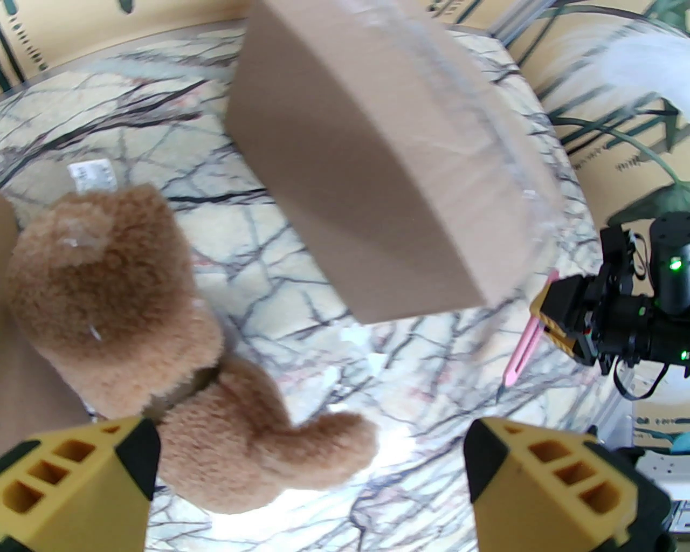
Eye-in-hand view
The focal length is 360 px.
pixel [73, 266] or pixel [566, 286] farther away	pixel [566, 286]
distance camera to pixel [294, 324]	30.6 cm
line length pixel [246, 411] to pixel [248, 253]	15.1 cm
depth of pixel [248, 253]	30.6 cm
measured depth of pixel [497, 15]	49.4 cm
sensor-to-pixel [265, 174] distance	30.3 cm
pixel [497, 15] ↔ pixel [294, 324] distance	68.7 cm
